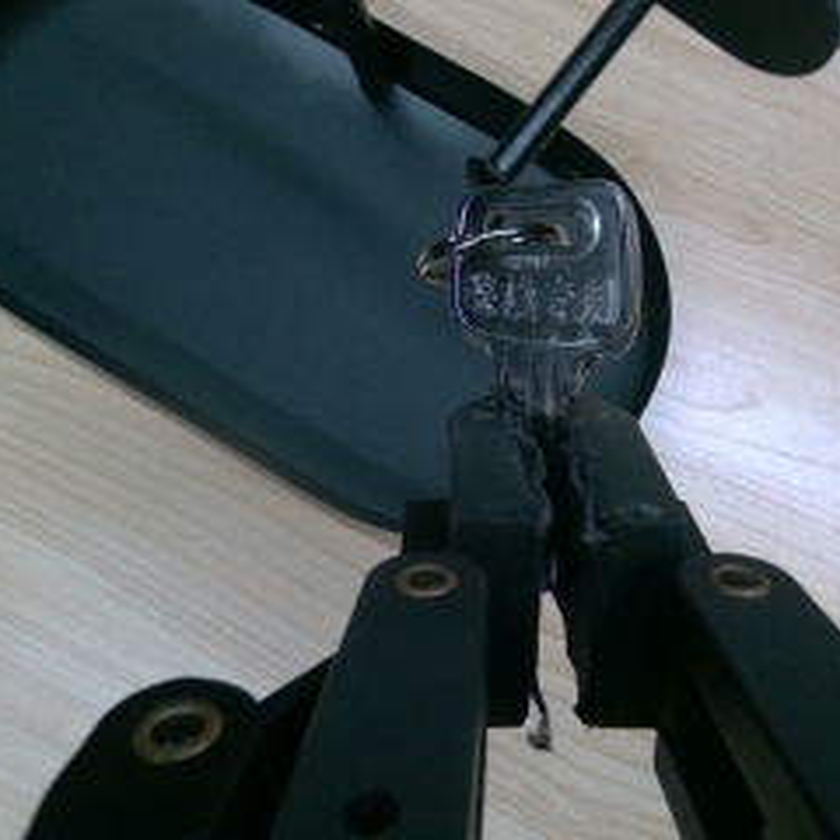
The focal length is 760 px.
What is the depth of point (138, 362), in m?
0.285
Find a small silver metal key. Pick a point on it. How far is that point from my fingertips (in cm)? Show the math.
Where the fingertips would meet: at (534, 463), depth: about 11.2 cm
Small silver metal key: at (540, 253), depth: about 10.0 cm
Ahead = object depth - fingertip depth = 10.0 - 11.2 = -1.2 cm
Right of the fingertips: about 0.0 cm
Down from the fingertips: about -2.8 cm
Total distance = sqrt(ahead^2 + right^2 + down^2) = sqrt((-1.2)^2 + 0.0^2 + (-2.8)^2) = 3.0 cm
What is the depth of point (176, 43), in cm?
29.0
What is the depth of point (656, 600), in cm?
8.1
